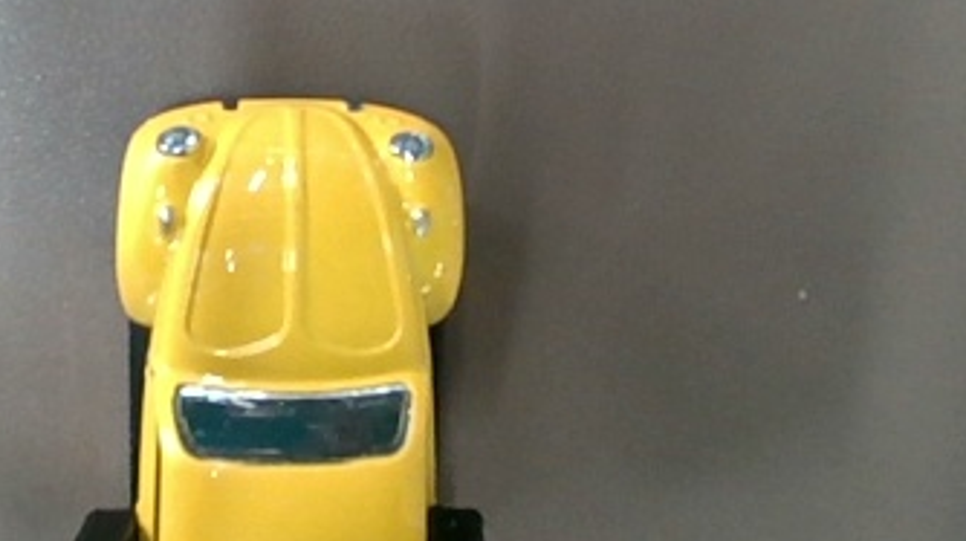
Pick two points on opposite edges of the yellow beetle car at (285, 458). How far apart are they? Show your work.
Actual span ≈ 3.8 cm
Edges: (134, 458), (435, 458)
Span in the image = 435 − 134 = 301 px
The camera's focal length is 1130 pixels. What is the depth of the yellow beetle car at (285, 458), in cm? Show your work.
Depth = focal length × actual span / span in the image = 1130 × 3.8 / 301 = 14.3 cm
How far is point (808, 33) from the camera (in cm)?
16.7
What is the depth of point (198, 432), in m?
0.135
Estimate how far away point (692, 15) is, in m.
0.165
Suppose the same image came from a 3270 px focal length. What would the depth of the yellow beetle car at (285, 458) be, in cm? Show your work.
Depth = focal length × actual span / span in the image = 3270 × 3.8 / 301 = 41.3 cm
